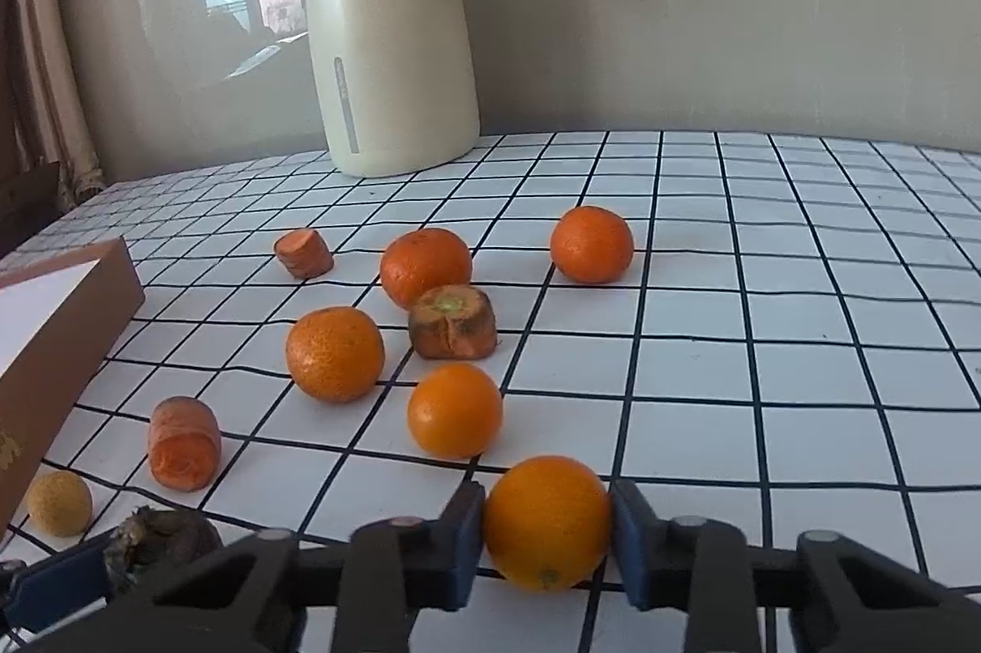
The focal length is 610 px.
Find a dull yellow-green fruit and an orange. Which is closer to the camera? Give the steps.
Dull yellow-green fruit: pixel (60, 504), depth ~ 16.4 cm
Orange: pixel (546, 518), depth ~ 12.2 cm
Compare the depths: 12.2 < 16.4
Closer to the camera: orange
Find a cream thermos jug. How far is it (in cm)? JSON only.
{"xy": [384, 6], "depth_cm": 38.5}
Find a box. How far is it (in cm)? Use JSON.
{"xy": [33, 369], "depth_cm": 21.1}
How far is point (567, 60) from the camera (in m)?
0.508
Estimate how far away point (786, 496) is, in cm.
17.2
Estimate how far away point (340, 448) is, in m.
0.209
